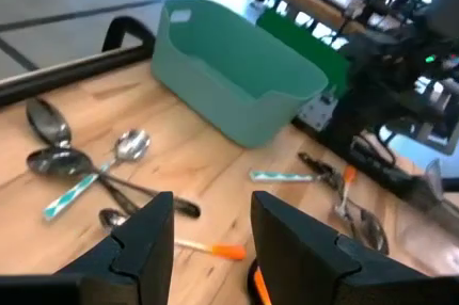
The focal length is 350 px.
<question>what correction lines the end effector up with the spoon at column 110, row 217? horizontal and vertical</question>
<answer>left: 0.081 m, down: 0.126 m</answer>
<question>Please find the distance between the thin handle at column 56, row 207 and the gripper's fingertips.</question>
<answer>0.264 m</answer>
<question>For this image, determine the depth of the spoon at column 110, row 217.</question>
<answer>0.343 m</answer>
